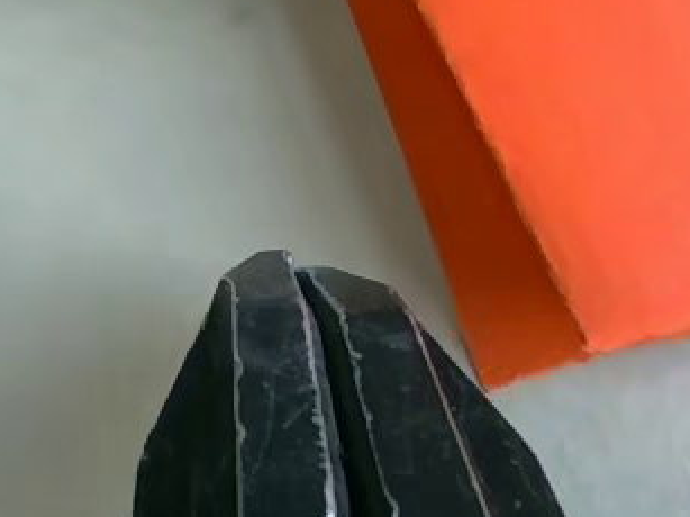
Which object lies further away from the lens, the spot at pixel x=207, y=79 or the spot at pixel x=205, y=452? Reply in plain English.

It would be the spot at pixel x=207, y=79.

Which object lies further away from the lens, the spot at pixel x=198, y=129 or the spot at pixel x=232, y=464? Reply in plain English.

It would be the spot at pixel x=198, y=129.

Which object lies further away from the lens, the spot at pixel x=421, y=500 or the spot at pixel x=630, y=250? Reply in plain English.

It would be the spot at pixel x=630, y=250.

